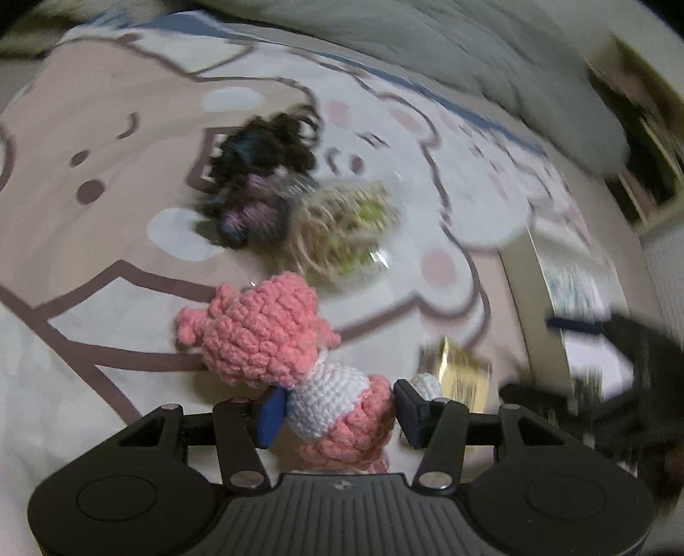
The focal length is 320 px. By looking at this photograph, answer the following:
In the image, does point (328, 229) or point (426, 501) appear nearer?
point (426, 501)

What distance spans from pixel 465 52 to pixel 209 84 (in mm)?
596

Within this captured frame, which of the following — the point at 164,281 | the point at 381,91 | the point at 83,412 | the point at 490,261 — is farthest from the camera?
the point at 381,91

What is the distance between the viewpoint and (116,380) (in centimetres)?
14.8

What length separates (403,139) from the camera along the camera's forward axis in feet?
1.12

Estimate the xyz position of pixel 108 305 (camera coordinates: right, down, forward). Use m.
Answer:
(-0.144, -0.005, 0.159)

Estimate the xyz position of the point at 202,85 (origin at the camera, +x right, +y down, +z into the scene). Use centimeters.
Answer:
(-14.8, -24.2, 25.2)

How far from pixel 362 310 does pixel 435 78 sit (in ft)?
1.99

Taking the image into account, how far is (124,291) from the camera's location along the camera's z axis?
0.548ft

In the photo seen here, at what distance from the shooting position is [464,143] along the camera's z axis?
16.19 inches

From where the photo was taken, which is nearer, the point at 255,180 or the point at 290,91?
the point at 255,180

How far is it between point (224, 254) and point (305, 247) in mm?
60

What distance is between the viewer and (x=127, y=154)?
197mm

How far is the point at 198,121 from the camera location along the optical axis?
236 mm

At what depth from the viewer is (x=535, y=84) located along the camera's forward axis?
597 mm

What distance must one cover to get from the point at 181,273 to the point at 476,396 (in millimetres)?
222

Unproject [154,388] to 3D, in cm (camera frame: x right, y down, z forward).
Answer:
(-10.8, 4.3, 15.8)

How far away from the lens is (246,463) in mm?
67

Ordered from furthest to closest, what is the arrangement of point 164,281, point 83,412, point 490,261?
point 490,261, point 164,281, point 83,412

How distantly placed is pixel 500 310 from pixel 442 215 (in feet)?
0.38

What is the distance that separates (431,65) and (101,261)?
68.7cm

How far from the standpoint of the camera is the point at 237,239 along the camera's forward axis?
0.677ft

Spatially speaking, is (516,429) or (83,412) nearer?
(516,429)
